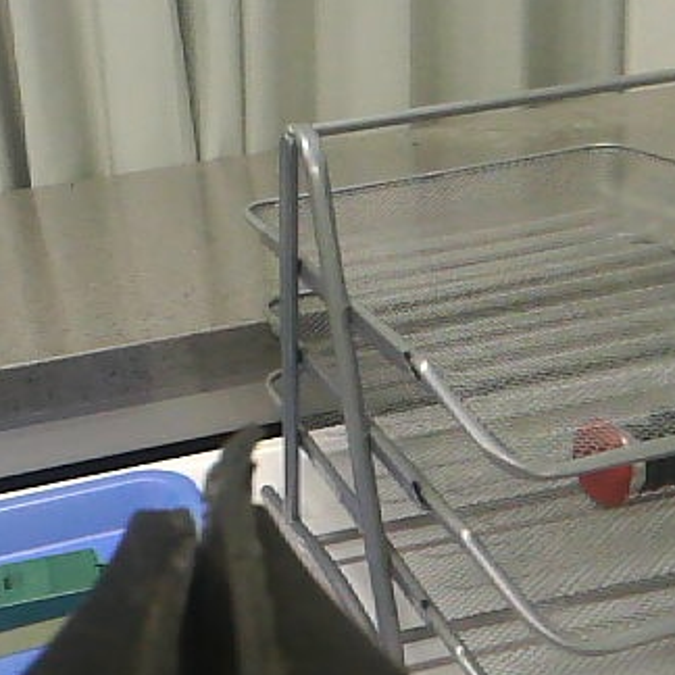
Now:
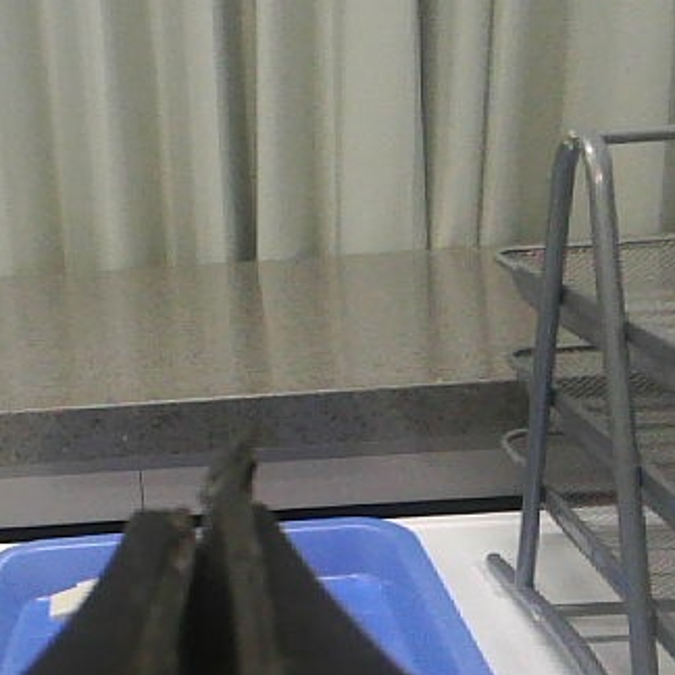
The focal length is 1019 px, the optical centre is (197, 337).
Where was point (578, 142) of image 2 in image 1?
[296, 138]
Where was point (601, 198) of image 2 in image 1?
[318, 188]
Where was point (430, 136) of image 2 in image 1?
[190, 49]
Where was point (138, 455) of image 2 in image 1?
out of view
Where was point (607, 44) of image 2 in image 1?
out of view
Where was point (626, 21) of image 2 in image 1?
out of view
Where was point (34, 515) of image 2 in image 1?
out of view
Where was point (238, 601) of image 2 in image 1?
on the gripper
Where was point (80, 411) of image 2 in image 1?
out of view
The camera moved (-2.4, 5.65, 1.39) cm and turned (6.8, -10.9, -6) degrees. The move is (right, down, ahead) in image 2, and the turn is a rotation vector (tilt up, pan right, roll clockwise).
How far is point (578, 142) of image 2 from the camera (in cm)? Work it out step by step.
Match in image 1: (296, 138)
Lens distortion: small
With the camera's turn undone = (296, 138) rotated by (-6.8, 10.9, 6) degrees = (509, 278)
Disparity in y = 278 − 142 = 136 px
Pixels from centre = 278 − 337 = -59 px
Depth = (focal length × move down − pixels from centre × move ahead) ÷ disparity = (1019 × 5.65 − (-59) × 1.39) ÷ 136 = (5757.35 − (-82.01)) ÷ 136 = 5839.36 ÷ 136 = 42.9 cm
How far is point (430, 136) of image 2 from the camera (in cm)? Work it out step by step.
Match in image 1: (190, 49)
Lens distortion: small
With the camera's turn undone = (190, 49) rotated by (-6.8, 10.9, 6) degrees = (407, 183)
Disparity in y = 183 − 136 = 47 px
Pixels from centre = 183 − 337 = -154 px
Depth = (focal length × move down − pixels from centre × move ahead) ÷ disparity = (1019 × 5.65 − (-154) × 1.39) ÷ 47 = (5757.35 − (-214.06)) ÷ 47 = 5971.41 ÷ 47 = 127.1 cm
